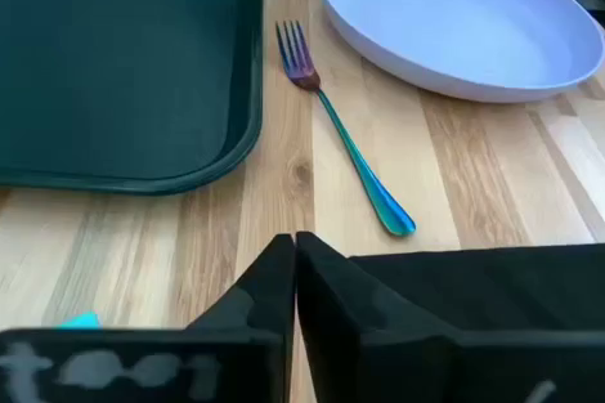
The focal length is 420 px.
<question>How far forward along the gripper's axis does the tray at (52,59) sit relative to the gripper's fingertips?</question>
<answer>About 219 mm</answer>
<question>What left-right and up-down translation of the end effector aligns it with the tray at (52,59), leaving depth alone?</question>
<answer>Left: 165 mm and up: 34 mm</answer>
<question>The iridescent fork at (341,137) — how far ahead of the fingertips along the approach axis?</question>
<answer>About 186 mm</answer>
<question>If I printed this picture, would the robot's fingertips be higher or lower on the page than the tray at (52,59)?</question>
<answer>Lower</answer>
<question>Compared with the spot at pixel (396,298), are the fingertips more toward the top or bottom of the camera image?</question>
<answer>Top</answer>
